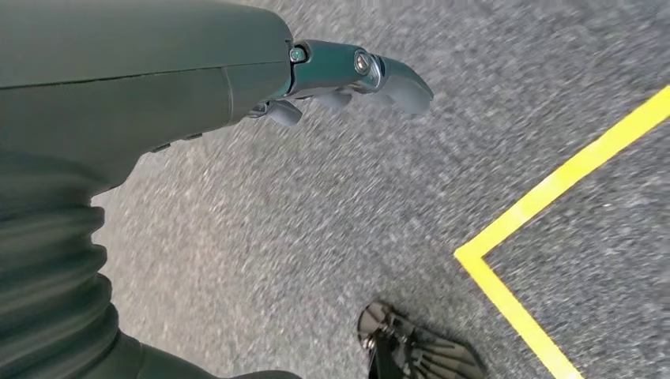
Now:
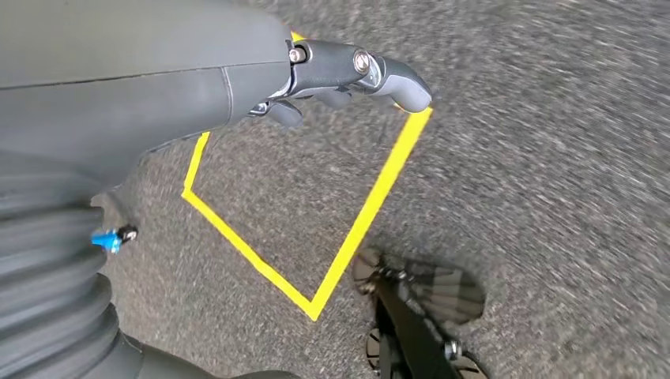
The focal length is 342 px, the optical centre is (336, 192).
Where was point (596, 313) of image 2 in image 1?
out of view
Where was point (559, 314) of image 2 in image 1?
out of view
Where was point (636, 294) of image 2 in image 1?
out of view
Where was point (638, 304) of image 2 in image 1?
out of view
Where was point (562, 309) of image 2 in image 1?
out of view
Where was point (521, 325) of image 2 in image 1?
out of view
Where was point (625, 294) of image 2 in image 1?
out of view
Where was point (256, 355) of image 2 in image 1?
out of view
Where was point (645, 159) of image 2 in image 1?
out of view
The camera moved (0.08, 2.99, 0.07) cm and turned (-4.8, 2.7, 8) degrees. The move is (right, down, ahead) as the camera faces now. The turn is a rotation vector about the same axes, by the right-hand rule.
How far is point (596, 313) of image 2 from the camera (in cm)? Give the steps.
Same point in image 1: out of view, so can't triangulate
Depth by eye ≈ 33.7 cm
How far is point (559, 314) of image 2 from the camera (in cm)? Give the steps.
Same point in image 1: out of view, so can't triangulate
Depth by eye ≈ 35.1 cm
